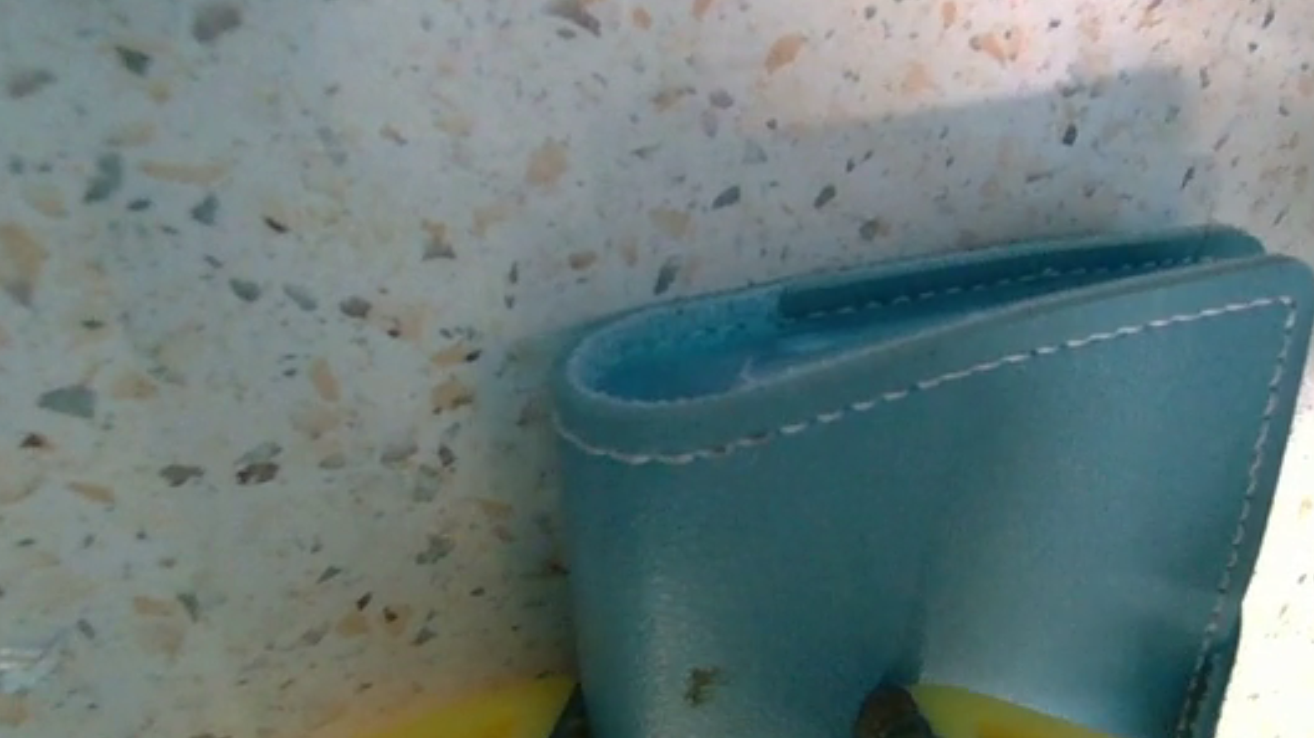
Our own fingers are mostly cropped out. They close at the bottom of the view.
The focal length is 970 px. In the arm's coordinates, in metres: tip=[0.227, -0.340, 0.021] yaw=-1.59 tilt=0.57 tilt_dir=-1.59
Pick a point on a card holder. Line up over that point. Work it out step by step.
Card holder: at (979, 525)
Spot straight below the gripper: (743, 729)
Gap right in the image ≈ 0.019 m
Gap up in the image ≈ 0.023 m
Image right, in the arm's axes = (cos(yaw), sin(yaw)) = (cos(-1.59), sin(-1.59)) = (-0.019, -1.000)
Image up, in the arm's axes = (-sin(yaw), cos(yaw)) = (1.000, -0.019)
Move = gap right × image right + gap up × image up = 0.019 × (-0.019, -1.000) + 0.023 × (1.000, -0.019) = (0.023, -0.019) m
Goal = tip + move = (0.227, -0.340) + (0.023, -0.019) = (0.250, -0.359) m
Length of the move = √(0.023² + (-0.019)²) = 0.030 m
Lined up before moving (within 0.02 m)? 0.030 ≥ 0.02, so no
